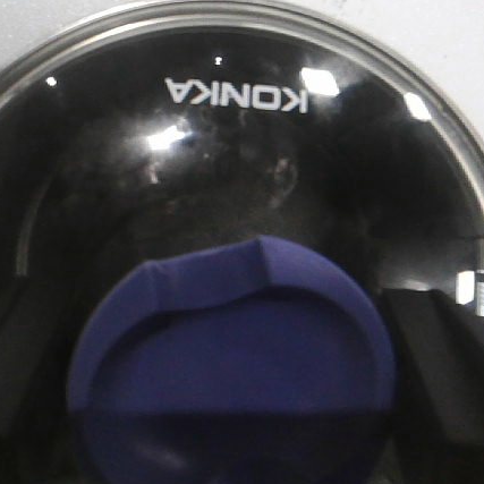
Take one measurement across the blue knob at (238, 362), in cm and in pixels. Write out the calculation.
Physical size ≈ 5.4 cm
Endpoints: (73, 362), (395, 362)
Apparent size = 395 − 73 = 322 px
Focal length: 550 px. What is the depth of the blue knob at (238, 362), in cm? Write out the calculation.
Distance from the camera = focal length × physical size ÷ apparent size = 550 × 5.4 ÷ 322 = 9.2 cm
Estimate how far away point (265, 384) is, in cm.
9.3
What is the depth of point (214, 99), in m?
0.14
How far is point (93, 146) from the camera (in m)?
0.14
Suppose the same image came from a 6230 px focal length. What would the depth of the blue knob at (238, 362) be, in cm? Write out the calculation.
Distance from the camera = focal length × physical size ÷ apparent size = 6230 × 5.4 ÷ 322 = 104.5 cm
